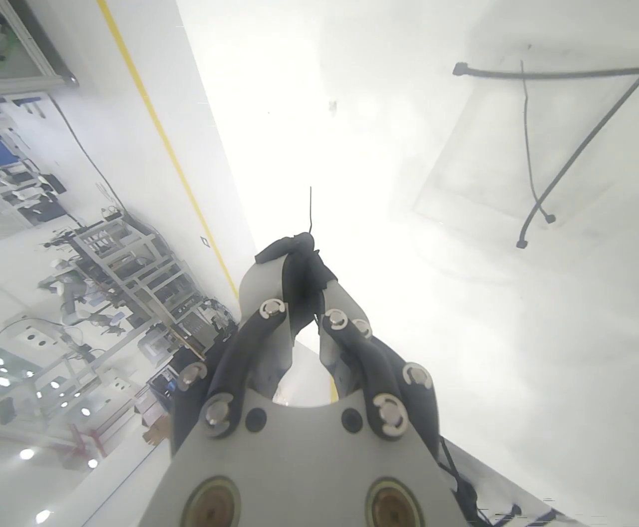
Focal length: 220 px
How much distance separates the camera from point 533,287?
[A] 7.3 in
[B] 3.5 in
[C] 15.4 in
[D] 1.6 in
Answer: [A] 7.3 in
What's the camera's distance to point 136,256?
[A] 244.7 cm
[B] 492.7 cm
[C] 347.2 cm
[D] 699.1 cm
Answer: [C] 347.2 cm
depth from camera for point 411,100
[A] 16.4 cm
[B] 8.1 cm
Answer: [A] 16.4 cm
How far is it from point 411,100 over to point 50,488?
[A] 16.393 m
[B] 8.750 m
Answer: [B] 8.750 m
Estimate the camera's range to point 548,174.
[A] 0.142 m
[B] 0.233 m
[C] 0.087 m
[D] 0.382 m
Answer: [A] 0.142 m
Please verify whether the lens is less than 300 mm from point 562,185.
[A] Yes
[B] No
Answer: [A] Yes
